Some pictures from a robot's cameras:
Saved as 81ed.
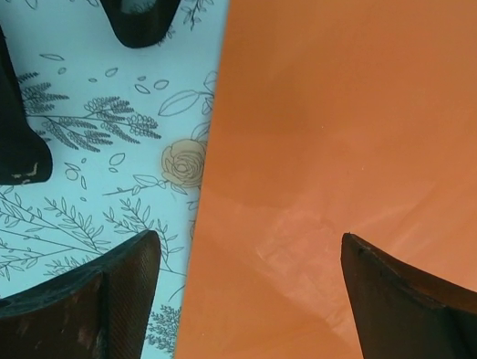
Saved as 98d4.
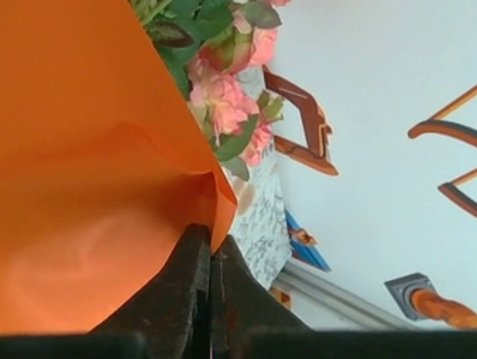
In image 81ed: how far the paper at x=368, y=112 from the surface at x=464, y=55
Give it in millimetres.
About 52 mm
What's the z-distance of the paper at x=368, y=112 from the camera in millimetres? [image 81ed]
About 178 mm
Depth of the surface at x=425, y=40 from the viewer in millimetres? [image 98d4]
About 461 mm
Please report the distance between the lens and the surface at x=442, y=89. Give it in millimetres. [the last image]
About 492 mm
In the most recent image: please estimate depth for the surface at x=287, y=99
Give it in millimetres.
About 621 mm
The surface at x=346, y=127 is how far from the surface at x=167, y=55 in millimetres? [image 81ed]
About 92 mm
